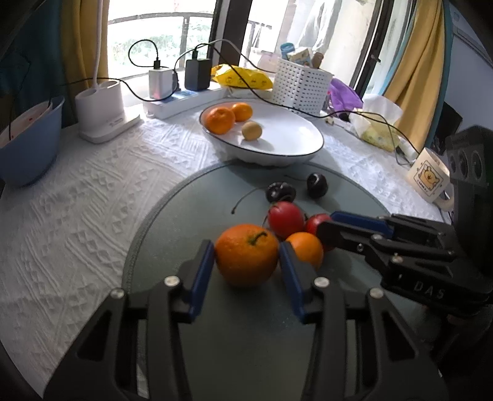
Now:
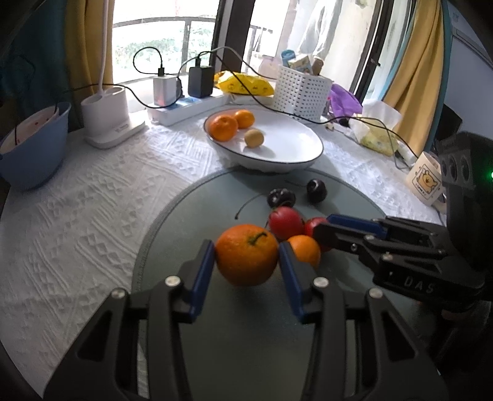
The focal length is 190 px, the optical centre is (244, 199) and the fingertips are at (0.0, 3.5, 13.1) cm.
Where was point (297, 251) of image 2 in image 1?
[298, 250]
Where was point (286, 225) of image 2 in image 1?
[286, 221]
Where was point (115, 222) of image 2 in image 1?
[105, 219]
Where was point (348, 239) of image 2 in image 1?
[355, 239]
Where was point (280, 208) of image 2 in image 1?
[280, 203]
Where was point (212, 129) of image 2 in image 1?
[208, 121]
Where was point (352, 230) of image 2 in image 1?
[358, 229]
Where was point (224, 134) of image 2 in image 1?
[220, 126]
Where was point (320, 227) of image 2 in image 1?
[324, 225]
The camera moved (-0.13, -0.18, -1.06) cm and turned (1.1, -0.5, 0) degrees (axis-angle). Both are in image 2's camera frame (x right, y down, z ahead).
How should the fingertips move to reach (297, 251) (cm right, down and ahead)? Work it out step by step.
Match in image 1: (298, 250)
Lens distortion: small
Without the rotation = (298, 250) rotated by (-1.1, 0.5, 0) degrees = (300, 254)
Disparity in x = 300 − 297 = 3 px, too small to triangulate
Depth ≈ 13.5 cm
Right of the camera ≈ 4.0 cm
Down from the camera ≈ 3.9 cm
Offset = (right, down, depth) − fingertips = (4.0, 3.9, 13.5) − (0.0, 3.5, 13.1) = (4.0, 0.4, 0.4) cm
Would the fingertips close on that exact spot? maybe
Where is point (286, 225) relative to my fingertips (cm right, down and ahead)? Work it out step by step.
Match in image 1: (286, 221)
Lens distortion: small
Without the rotation = (286, 221) rotated by (-1.1, 0.5, 0) degrees = (288, 225)
Disparity in x = 288 − 286 = 2 px, too small to triangulate
Depth ≈ 15.9 cm
Right of the camera = (x − centre x) × depth ÷ focal length = (286 − 244) × 15.9 ÷ 190 = 3.5 cm
Down from the camera = (y − centre y) × depth ÷ focal length = (225 − 199) × 15.9 ÷ 190 = 2.2 cm
Offset = (right, down, depth) − fingertips = (3.5, 2.2, 15.9) − (0.0, 3.5, 13.1) = (3.5, -1.3, 2.8) cm
Would the fingertips close on that exact spot? no
